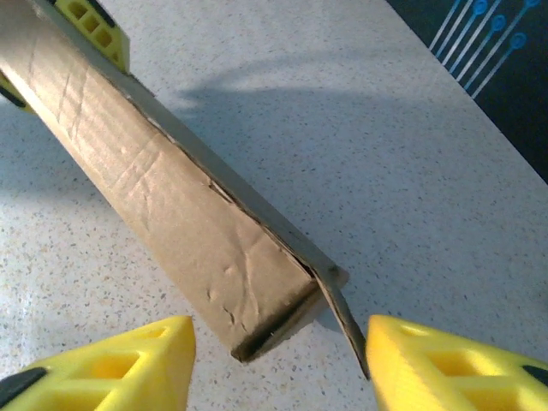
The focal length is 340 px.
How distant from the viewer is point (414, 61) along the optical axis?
1.620ft

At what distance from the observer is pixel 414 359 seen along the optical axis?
66 mm

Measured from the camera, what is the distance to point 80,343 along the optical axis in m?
0.259

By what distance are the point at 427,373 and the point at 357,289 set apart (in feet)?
0.822

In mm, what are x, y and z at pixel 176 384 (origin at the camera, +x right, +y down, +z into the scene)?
(-23, 41, 78)

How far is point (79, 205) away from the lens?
0.320 meters

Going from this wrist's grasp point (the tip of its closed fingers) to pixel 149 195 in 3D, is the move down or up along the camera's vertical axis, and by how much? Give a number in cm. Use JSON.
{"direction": "up", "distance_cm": 4.1}

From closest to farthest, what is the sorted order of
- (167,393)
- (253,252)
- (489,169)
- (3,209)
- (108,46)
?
(167,393), (253,252), (108,46), (3,209), (489,169)

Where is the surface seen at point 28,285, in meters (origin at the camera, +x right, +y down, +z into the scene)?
(-0.206, 0.064, 0.277)

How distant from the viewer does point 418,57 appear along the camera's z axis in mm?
499

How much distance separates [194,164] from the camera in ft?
0.484

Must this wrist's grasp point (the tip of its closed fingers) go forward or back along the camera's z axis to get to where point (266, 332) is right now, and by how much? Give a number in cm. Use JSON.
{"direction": "forward", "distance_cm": 3.8}

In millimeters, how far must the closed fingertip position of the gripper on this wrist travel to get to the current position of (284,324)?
41

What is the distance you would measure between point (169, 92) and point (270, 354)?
1.057ft

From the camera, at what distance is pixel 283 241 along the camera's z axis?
5.20 inches

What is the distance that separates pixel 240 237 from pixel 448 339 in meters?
0.084

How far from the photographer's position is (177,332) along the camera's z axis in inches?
3.10

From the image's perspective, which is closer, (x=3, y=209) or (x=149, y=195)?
(x=149, y=195)

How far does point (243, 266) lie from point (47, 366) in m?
0.077

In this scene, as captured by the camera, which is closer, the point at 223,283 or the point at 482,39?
the point at 223,283

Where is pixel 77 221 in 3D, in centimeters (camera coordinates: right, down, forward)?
(-18.5, 1.2, 31.1)

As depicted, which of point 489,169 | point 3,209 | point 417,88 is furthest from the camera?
point 417,88

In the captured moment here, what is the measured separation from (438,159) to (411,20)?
28.1 cm

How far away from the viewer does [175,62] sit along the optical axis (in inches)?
17.31

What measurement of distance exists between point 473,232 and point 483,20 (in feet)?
0.926

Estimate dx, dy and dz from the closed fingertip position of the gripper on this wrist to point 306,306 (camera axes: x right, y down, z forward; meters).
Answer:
(0.011, 0.004, 0.038)

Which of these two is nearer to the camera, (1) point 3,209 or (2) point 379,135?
(1) point 3,209
